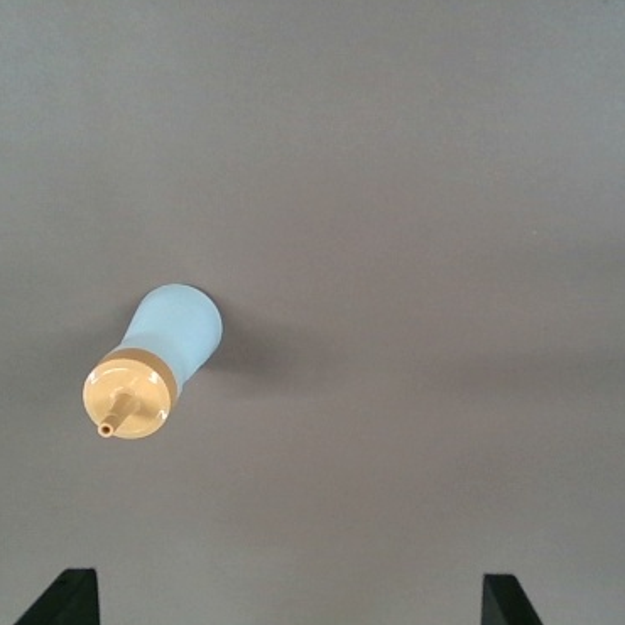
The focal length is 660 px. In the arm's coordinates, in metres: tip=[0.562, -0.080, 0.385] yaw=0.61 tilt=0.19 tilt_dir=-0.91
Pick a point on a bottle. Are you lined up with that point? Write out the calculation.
Bottle: pixel (134, 387)
Where the gripper would land: (315, 281)
Gap right in the picture ≈ -0.107 m
Gap up in the picture ≈ -0.031 m
Picture right, in the arm's axes = (cos(yaw), sin(yaw)) = (cos(0.61), sin(0.61)) = (0.820, 0.573)
Picture up, in the arm's axes = (-sin(yaw), cos(yaw)) = (-0.573, 0.820)
Move = gap right × picture right + gap up × picture up = -0.107 × (0.820, 0.573) + (-0.031) × (-0.573, 0.820) = (-0.070, -0.087) m
New position = tip + move = (0.562, -0.080) + (-0.070, -0.087) = (0.492, -0.167) m
Distance to move = √((-0.070)² + (-0.087)²) = 0.112 m
Lined up (within 0.02 m)? 0.112 ≥ 0.02, so no
